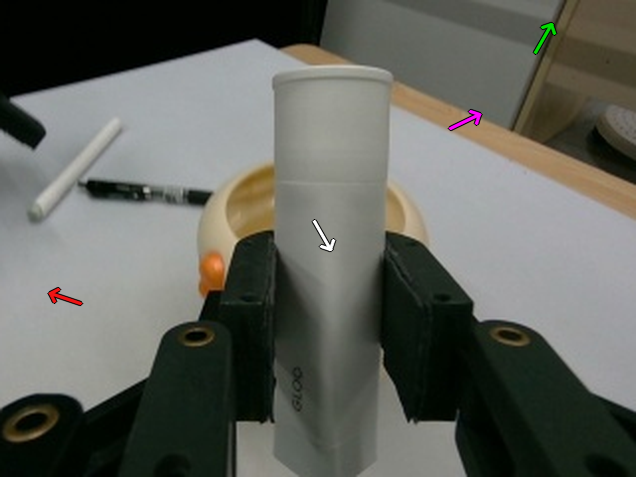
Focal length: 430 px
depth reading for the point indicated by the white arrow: 8.7 cm
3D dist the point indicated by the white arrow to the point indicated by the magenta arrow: 162.7 cm
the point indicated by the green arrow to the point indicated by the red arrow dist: 149.1 cm
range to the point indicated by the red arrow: 26.2 cm
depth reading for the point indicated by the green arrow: 129.9 cm
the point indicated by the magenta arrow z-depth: 155.1 cm
